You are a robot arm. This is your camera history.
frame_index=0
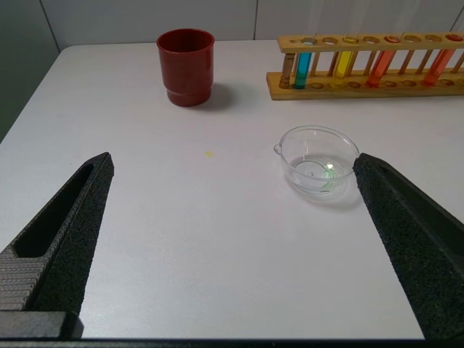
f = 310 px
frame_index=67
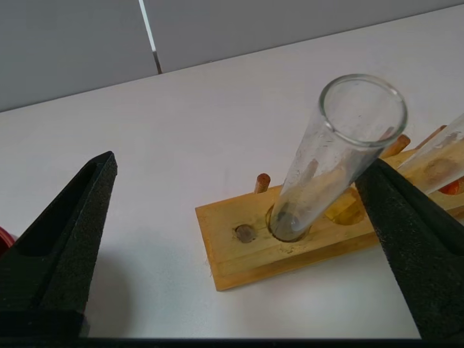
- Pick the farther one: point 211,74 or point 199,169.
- Point 211,74
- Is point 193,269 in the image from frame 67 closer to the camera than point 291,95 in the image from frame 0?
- Yes
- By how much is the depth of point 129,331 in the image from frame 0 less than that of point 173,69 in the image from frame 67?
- 6 centimetres
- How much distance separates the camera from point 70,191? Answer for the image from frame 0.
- 9 centimetres
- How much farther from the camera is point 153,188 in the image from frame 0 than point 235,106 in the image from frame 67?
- 6 centimetres
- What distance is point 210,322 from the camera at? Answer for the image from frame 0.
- 27 centimetres
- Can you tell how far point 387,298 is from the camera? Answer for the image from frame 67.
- 23 centimetres
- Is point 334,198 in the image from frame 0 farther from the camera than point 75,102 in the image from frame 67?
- Yes
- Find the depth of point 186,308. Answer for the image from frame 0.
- 27 centimetres
